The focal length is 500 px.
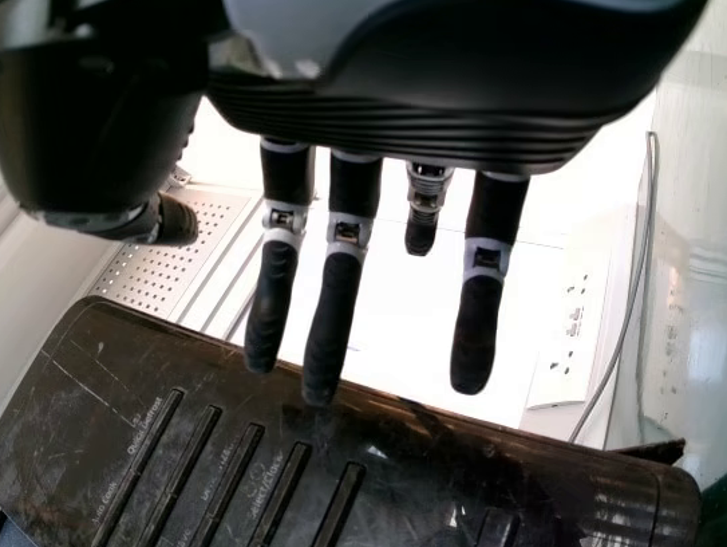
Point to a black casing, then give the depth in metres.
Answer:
[382, 503], 0.135 metres

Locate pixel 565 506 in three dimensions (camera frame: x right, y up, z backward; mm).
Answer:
(55, -64, -122)

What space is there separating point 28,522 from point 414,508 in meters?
0.139

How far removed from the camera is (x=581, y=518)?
119 millimetres

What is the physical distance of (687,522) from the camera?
0.110 meters

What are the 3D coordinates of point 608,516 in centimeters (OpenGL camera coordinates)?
(6.6, -6.7, -11.7)

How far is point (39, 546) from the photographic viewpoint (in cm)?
13.9

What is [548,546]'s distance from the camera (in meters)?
0.117

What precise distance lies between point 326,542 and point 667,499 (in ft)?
0.321

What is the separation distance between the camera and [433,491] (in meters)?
0.134

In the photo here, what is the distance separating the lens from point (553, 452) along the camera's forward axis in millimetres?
132

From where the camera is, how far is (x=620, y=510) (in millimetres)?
117

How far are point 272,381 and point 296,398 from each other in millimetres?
11

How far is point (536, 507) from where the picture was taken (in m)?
0.124
